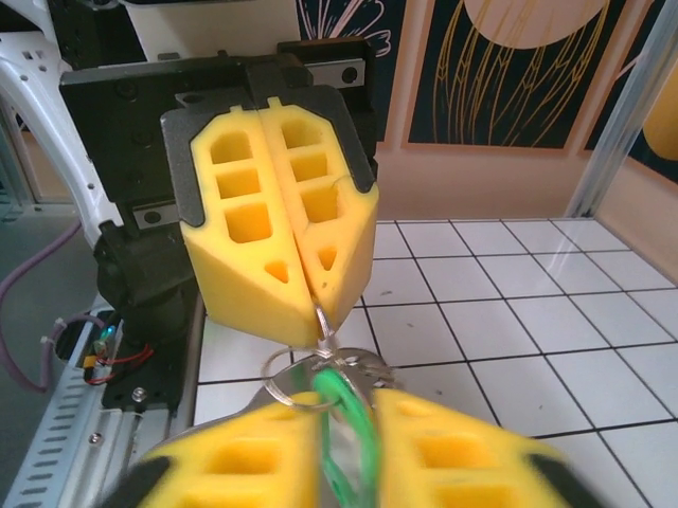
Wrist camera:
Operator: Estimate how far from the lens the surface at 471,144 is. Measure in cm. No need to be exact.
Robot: It's roughly 74 centimeters from the lens.
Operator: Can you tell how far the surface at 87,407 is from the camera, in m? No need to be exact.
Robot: I'd estimate 0.39 meters.
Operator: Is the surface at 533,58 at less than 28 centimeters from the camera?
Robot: No
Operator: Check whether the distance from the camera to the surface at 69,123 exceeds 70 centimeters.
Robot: No
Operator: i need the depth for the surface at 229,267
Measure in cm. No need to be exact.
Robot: Roughly 10 centimeters from the viewpoint.
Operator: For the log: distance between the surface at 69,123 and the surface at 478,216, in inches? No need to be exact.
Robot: It comes to 27 inches.
